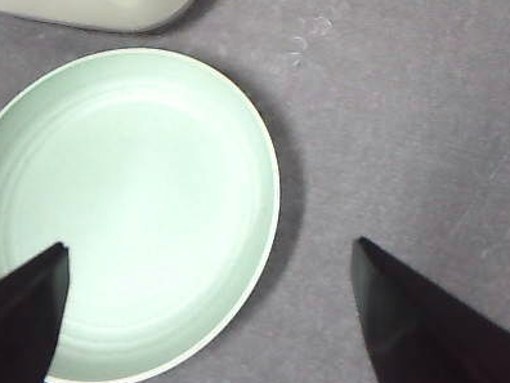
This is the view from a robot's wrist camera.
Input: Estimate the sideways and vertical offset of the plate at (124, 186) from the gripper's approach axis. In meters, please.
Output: 0.054 meters to the left / 0.098 meters down.
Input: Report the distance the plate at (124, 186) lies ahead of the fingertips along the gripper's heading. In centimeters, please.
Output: Approx. 21.8 centimeters.
